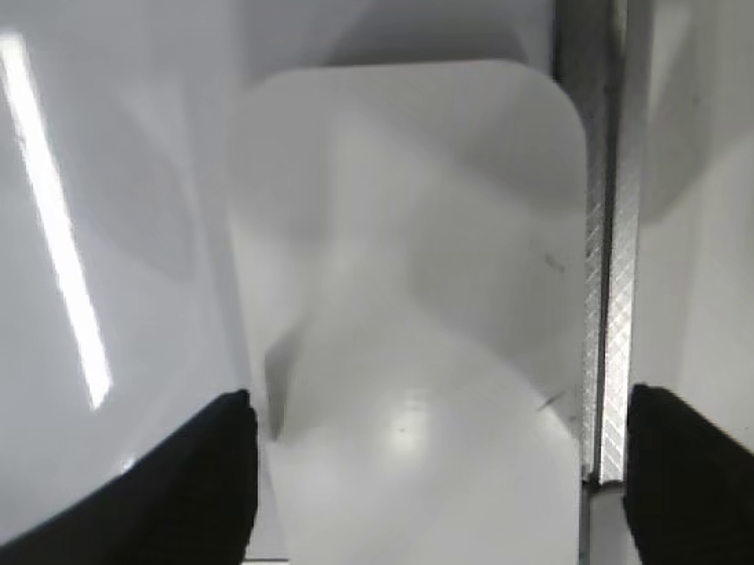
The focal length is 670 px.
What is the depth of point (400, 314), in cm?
11.7
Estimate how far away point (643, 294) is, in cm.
15.8
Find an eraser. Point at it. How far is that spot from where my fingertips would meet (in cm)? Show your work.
Where the fingertips would meet: pixel (437, 433), depth ≈ 12.1 cm
Eraser: pixel (414, 358), depth ≈ 12.0 cm
Forward = object depth - fingertip depth = 12.0 - 12.1 = -0.1 cm
Right of the fingertips ≈ -0.4 cm
Down from the fingertips ≈ -1.3 cm
Distance = sqrt(forward^2 + right^2 + down^2) = sqrt((-0.1)^2 + (-0.4)^2 + (-1.3)^2) = 1.4 cm
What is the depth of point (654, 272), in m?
0.155
